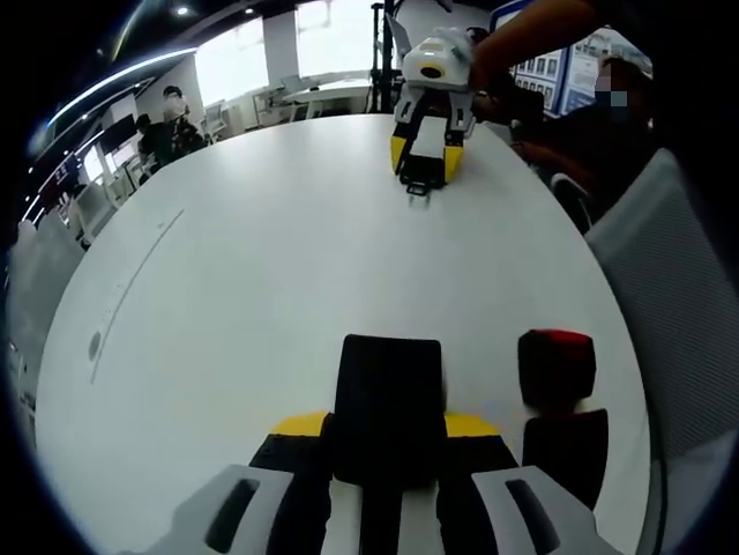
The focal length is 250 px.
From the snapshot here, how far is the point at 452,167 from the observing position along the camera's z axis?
25.1 centimetres

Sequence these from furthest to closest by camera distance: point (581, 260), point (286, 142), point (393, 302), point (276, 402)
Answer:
point (286, 142) → point (581, 260) → point (393, 302) → point (276, 402)

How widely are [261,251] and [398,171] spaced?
0.617 ft

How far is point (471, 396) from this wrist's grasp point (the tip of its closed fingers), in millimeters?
53

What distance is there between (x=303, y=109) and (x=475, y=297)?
235.6cm

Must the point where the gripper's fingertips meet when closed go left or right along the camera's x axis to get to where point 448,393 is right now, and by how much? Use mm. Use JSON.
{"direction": "right", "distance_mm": 36}

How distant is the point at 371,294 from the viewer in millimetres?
177

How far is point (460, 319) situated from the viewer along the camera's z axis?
0.536 feet

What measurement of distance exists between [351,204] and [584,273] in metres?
0.26

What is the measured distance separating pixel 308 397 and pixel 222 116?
4835 millimetres

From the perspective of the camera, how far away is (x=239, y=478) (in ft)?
0.16

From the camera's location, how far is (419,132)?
406mm

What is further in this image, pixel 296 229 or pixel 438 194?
pixel 438 194

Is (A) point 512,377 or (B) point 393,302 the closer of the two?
(A) point 512,377

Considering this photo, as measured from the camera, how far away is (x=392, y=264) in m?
0.19

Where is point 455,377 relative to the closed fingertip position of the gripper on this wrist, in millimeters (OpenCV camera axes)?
(42, -8, 24)

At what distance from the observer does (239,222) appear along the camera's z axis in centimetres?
23.9

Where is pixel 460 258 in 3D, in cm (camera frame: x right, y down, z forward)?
(6.6, -3.1, 19.7)

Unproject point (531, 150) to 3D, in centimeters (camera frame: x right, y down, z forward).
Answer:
(53.1, -51.2, 63.6)

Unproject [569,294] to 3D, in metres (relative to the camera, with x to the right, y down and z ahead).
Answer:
(0.170, -0.001, 0.174)

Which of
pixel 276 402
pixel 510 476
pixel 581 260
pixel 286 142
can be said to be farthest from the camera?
pixel 286 142

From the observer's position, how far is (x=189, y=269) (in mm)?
199

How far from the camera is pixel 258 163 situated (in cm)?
34.7

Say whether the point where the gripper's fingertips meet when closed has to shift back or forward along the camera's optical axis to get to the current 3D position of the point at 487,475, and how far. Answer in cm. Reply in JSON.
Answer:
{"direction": "back", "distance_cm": 6.2}

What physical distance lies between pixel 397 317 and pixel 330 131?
468 mm

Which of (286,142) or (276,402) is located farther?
(286,142)

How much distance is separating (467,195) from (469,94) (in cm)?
13.9
